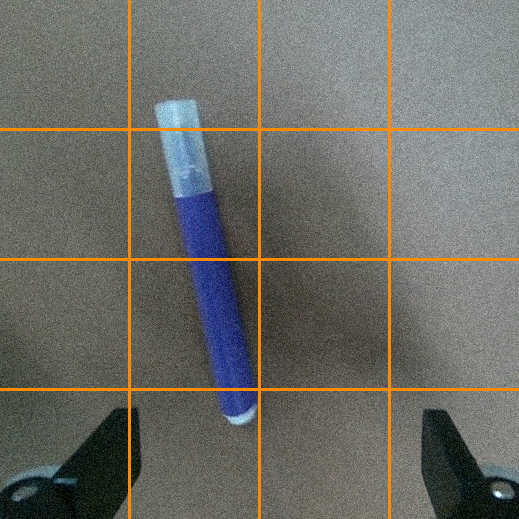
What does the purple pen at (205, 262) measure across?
1.6cm

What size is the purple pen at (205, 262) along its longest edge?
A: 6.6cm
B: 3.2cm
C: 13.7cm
C

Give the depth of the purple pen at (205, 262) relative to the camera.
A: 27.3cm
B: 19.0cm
B

